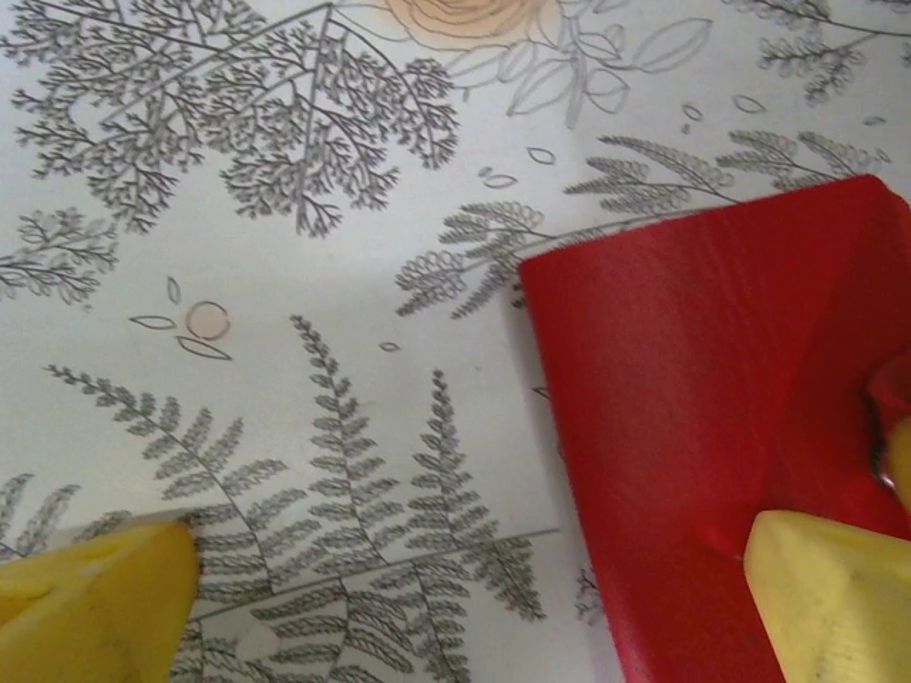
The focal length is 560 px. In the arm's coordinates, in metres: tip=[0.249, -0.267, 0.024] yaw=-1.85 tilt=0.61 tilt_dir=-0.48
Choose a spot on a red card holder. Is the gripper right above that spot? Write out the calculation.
Red card holder: at (713, 342)
Where the gripper would land: (464, 534)
Offset right in the image ≈ 0.044 m
Offset up in the image ≈ 0.035 m
Image right, in the arm's axes = (cos(yaw), sin(yaw)) = (cos(-1.85), sin(-1.85)) = (-0.276, -0.961)
Image up, in the arm's axes = (-sin(yaw), cos(yaw)) = (0.961, -0.276)
Move = offset right * image right + offset up * image up = 0.044 * (-0.276, -0.961) + 0.035 * (0.961, -0.276) = (0.021, -0.052) m
Target = tip + move = (0.249, -0.267) + (0.021, -0.052) = (0.270, -0.319) m
Distance to move = sqrt(0.021^2 + (-0.052)^2) = 0.056 m
Lined up (within 0.02 m)? 0.056 >= 0.02, so no
